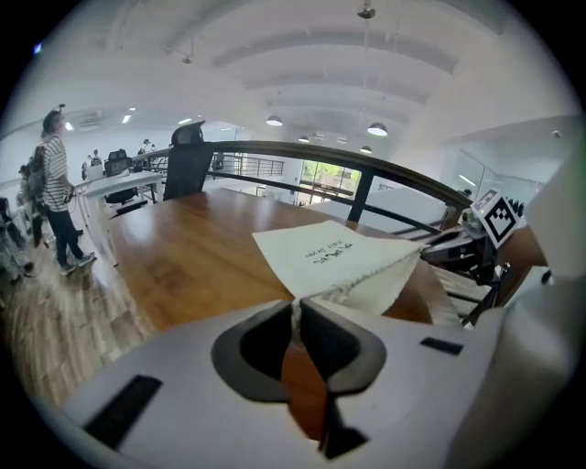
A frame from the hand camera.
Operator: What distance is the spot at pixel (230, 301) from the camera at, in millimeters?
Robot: Roughly 166 mm
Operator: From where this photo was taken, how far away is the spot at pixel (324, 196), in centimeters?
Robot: Roughly 70.8 cm
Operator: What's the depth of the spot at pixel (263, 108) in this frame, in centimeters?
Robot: Roughly 409.8 cm
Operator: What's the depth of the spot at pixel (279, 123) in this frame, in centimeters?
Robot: Roughly 361.4 cm
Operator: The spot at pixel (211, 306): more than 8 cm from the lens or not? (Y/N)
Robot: Y
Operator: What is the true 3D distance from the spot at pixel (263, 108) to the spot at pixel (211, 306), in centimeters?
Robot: Roughly 630.2 cm
